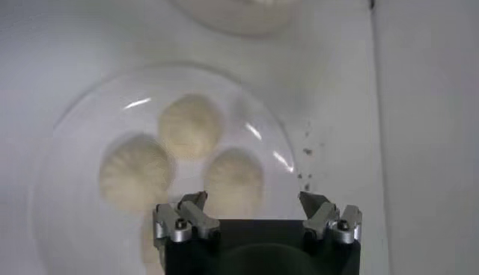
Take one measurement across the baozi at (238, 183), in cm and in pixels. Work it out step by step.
True size: about 7.9 cm
Edge pixels: (204, 183), (263, 183)
Apparent size = 263 - 204 = 59 px
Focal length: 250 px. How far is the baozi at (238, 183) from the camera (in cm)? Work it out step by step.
Depth = focal length * true size / apparent size = 250 * 7.9 / 59 = 33.5 cm
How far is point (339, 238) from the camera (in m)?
0.147
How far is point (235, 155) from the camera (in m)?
0.334
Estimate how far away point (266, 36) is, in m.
0.372
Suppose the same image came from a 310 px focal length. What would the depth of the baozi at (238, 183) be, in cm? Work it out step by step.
Depth = focal length * true size / apparent size = 310 * 7.9 / 59 = 41.5 cm
